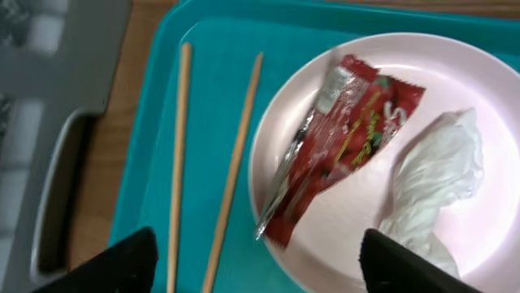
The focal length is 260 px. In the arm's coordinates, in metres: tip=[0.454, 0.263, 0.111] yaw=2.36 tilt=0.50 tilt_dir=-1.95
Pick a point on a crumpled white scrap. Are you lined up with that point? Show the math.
Crumpled white scrap: pixel (431, 179)
Going straight down, the gripper lands at: (282, 204)
Gap right in the picture ~ 0.094 m
Gap up in the picture ~ 0.014 m
Picture right, in the arm's axes = (cos(yaw), sin(yaw)) = (cos(2.36), sin(2.36)) = (-0.710, 0.704)
Picture up, in the arm's axes = (-sin(yaw), cos(yaw)) = (-0.704, -0.710)
Move = gap right * picture right + gap up * picture up = 0.094 * (-0.710, 0.704) + 0.014 * (-0.704, -0.710) = (-0.077, 0.056) m
Goal = tip + move = (0.454, 0.263) + (-0.077, 0.056) = (0.377, 0.319) m
Length of the move = sqrt((-0.077)**2 + 0.056**2) = 0.095 m
Lined up (within 0.02 m)? 0.095 >= 0.02, so no
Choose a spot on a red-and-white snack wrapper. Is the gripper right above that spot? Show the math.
Red-and-white snack wrapper: pixel (345, 138)
Going straight down, the gripper lands at: (282, 204)
Gap right in the picture ~ 0.040 m
Gap up in the picture ~ 0.041 m
Picture right, in the arm's axes = (cos(yaw), sin(yaw)) = (cos(2.36), sin(2.36)) = (-0.710, 0.704)
Picture up, in the arm's axes = (-sin(yaw), cos(yaw)) = (-0.704, -0.710)
Move = gap right * picture right + gap up * picture up = 0.040 * (-0.710, 0.704) + 0.041 * (-0.704, -0.710) = (-0.057, -0.001) m
Goal = tip + move = (0.454, 0.263) + (-0.057, -0.001) = (0.397, 0.262) m
Length of the move = sqrt((-0.057)**2 + (-0.001)**2) = 0.057 m
Lined up (within 0.02 m)? 0.057 >= 0.02, so no
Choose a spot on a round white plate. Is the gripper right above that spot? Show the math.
Round white plate: pixel (382, 65)
Going straight down, the gripper lands at: (282, 204)
Gap right in the picture ~ 0.064 m
Gap up in the picture ~ 0.090 m
Picture right, in the arm's axes = (cos(yaw), sin(yaw)) = (cos(2.36), sin(2.36)) = (-0.710, 0.704)
Picture up, in the arm's axes = (-sin(yaw), cos(yaw)) = (-0.704, -0.710)
Move = gap right * picture right + gap up * picture up = 0.064 * (-0.710, 0.704) + 0.090 * (-0.704, -0.710) = (-0.109, -0.019) m
Goal = tip + move = (0.454, 0.263) + (-0.109, -0.019) = (0.345, 0.244) m
Length of the move = sqrt((-0.109)**2 + (-0.019)**2) = 0.111 m
Lined up (within 0.02 m)? 0.111 >= 0.02, so no
